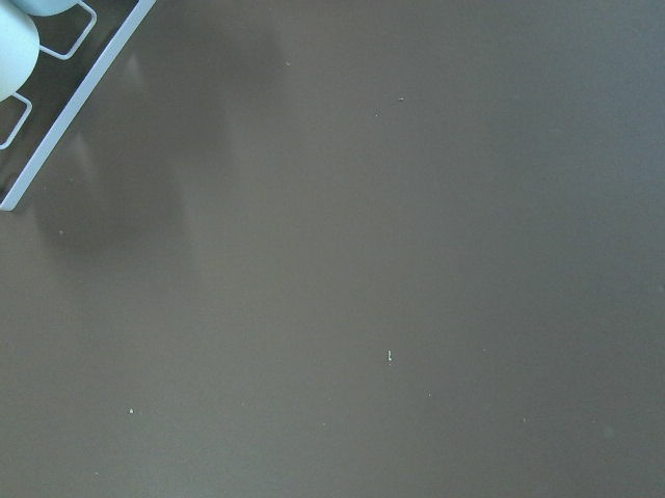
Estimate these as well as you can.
[request] Distance of pixel column 606, row 167 relative to pixel column 417, row 187?
[1] 3.4 centimeters [2] 6.8 centimeters [3] 13.5 centimeters
[reply] 3
[request] What depth does the camera see pixel column 366, row 89 at?
[1] 35.9 centimeters [2] 66.3 centimeters [3] 122.7 centimeters
[reply] 1
[request] Not the pixel distance, the real one: how far is pixel column 3, row 70 from pixel column 366, row 89?
[1] 13.2 centimeters [2] 23.2 centimeters
[reply] 2
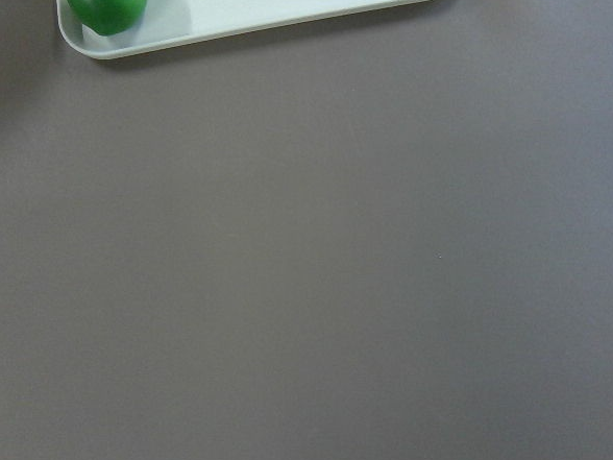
[request] Distance of pixel column 376, row 216 relative to pixel column 328, row 212, in centimeters?
[reply] 3.3 centimeters
[request] What depth does the camera see pixel column 290, row 292 at?
[1] 19.2 centimeters [2] 11.4 centimeters [3] 32.4 centimeters
[reply] 3
[request] Not the pixel distance, the real one: how far is pixel column 290, row 292 from pixel column 405, row 388?
[1] 15.1 centimeters [2] 6.1 centimeters [3] 9.6 centimeters
[reply] 3
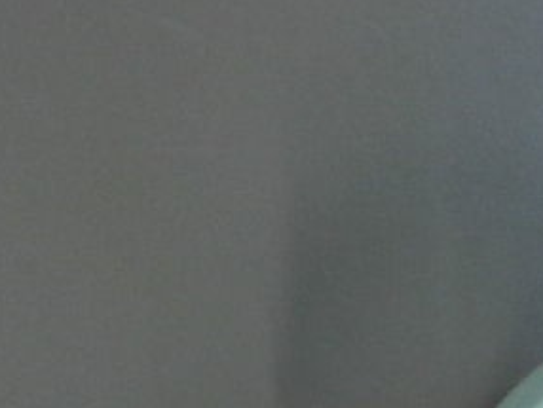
[request] Distance of pixel column 205, row 14 relative to pixel column 323, row 278?
[1] 1.5 centimeters [2] 2.4 centimeters [3] 3.7 centimeters [4] 5.9 centimeters
[reply] 4
[request] What depth does the camera see pixel column 466, row 105 at?
[1] 8.6 centimeters [2] 18.5 centimeters [3] 39.9 centimeters [4] 86.1 centimeters
[reply] 2
[request] Not the pixel distance, the real one: how far is pixel column 401, row 82 from pixel column 281, row 4?
[1] 3.0 centimeters [2] 6.3 centimeters
[reply] 1
